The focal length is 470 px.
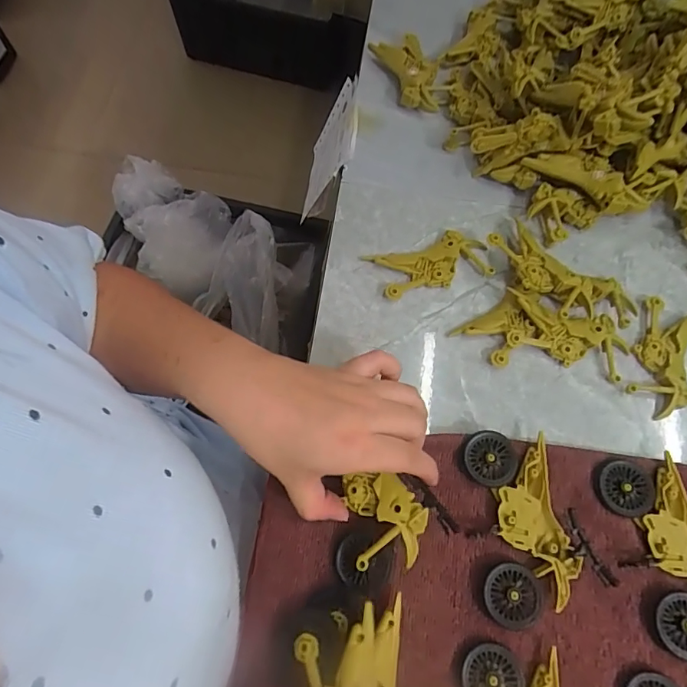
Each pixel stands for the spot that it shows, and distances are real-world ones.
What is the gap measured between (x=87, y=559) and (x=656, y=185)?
0.487 metres

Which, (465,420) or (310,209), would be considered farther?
(310,209)

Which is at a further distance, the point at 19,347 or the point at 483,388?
the point at 483,388

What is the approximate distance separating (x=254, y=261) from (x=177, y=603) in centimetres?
59.7

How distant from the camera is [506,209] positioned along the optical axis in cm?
43.1

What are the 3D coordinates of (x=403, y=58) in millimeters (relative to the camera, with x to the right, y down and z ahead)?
(61, -288, 473)

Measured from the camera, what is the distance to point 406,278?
0.396 meters

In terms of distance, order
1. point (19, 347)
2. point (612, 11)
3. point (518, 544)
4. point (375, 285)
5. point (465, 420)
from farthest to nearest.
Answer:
point (612, 11) > point (375, 285) > point (465, 420) > point (518, 544) > point (19, 347)

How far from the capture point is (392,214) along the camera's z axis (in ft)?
1.387

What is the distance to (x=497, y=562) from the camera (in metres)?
0.313

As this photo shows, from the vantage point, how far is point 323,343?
1.239 feet

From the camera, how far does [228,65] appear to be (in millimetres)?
1791

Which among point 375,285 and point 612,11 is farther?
point 612,11

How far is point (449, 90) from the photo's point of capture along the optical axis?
0.465 metres

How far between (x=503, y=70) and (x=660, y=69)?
13.0 centimetres

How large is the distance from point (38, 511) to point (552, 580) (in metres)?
0.296

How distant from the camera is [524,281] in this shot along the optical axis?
1.235 feet

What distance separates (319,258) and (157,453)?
71.9 centimetres

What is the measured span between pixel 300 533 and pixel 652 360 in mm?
299

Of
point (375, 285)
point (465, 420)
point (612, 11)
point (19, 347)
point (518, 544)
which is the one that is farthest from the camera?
point (612, 11)

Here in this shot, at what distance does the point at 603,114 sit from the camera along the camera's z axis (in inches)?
13.89

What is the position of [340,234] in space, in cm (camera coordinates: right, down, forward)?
(-0.2, -9.7, 42.0)

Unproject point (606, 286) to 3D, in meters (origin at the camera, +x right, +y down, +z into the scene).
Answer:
(0.214, -0.047, 0.386)
